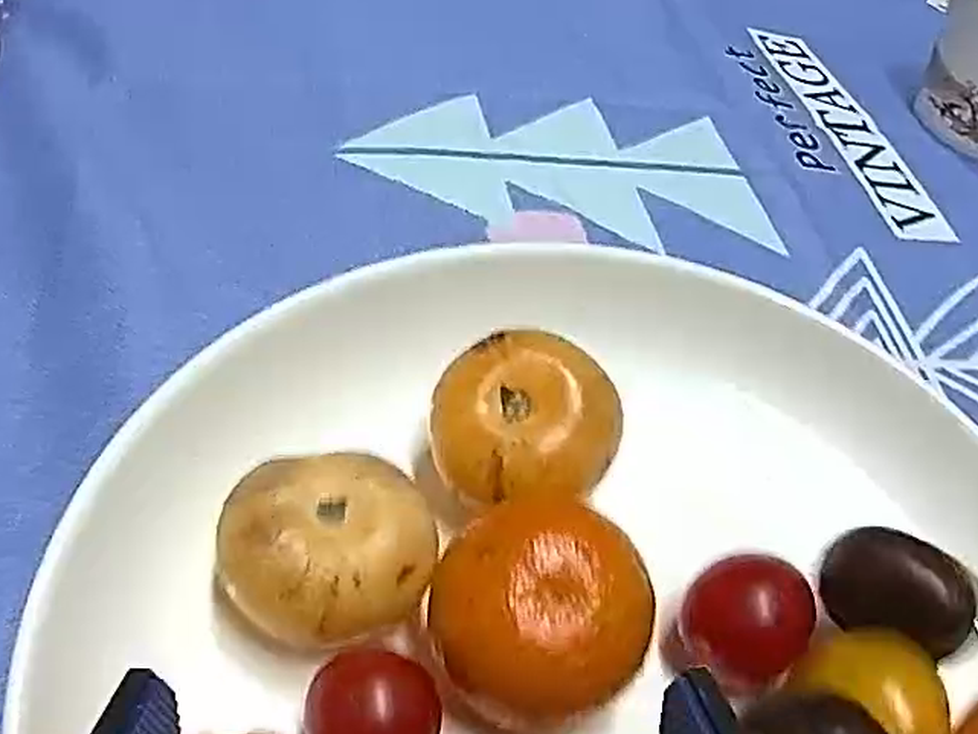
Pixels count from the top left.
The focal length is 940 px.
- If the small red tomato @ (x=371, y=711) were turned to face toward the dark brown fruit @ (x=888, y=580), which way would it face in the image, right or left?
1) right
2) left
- 1
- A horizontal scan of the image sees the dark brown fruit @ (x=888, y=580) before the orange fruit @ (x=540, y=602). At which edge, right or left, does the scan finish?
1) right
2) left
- 2
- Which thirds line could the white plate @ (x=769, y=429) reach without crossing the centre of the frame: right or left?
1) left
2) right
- 2
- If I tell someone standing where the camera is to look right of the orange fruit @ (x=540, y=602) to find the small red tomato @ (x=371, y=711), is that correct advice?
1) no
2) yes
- 1
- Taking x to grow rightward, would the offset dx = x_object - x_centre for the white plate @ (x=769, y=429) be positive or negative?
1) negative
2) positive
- 2
